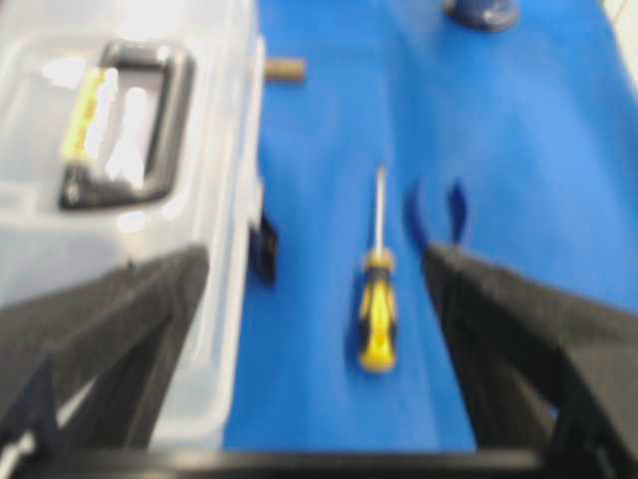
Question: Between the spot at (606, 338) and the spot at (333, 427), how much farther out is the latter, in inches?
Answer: 11.9

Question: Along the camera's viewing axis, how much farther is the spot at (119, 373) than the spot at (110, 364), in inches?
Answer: 1.0

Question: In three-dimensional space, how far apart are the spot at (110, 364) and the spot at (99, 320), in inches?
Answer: 0.4

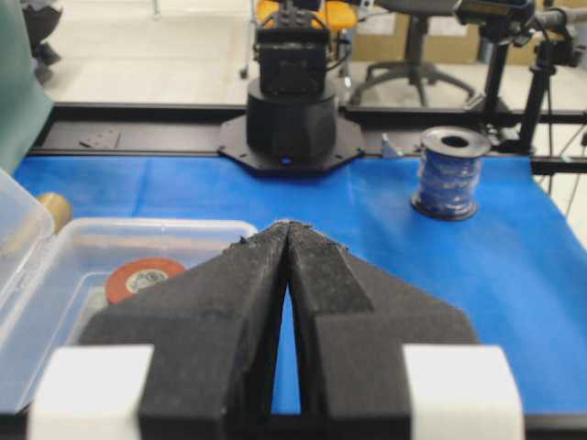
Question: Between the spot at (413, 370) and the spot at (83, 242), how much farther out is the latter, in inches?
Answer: 18.4

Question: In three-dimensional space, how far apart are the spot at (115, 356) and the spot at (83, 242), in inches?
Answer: 19.5

